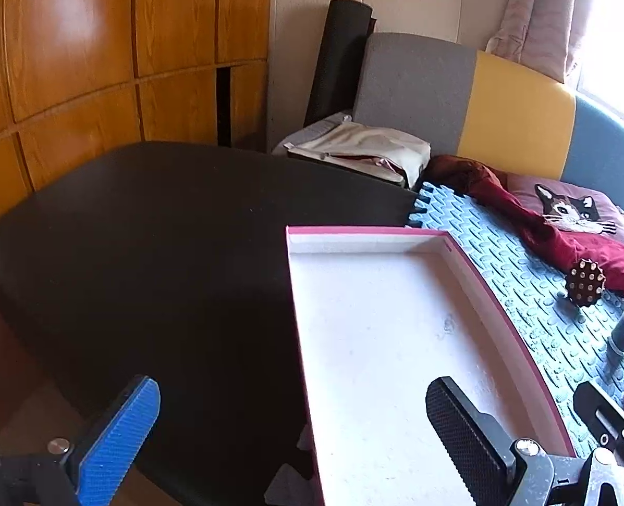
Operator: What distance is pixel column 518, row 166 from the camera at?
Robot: roughly 859 millimetres
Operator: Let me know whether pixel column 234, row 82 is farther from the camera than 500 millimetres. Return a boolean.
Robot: true
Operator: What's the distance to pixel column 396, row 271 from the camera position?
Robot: roughly 320 millimetres
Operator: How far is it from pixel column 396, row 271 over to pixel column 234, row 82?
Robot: roughly 1117 millimetres
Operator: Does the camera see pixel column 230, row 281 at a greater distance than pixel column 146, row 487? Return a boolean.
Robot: true
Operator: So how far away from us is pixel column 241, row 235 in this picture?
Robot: roughly 379 millimetres
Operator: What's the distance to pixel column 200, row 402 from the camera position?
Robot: roughly 202 millimetres
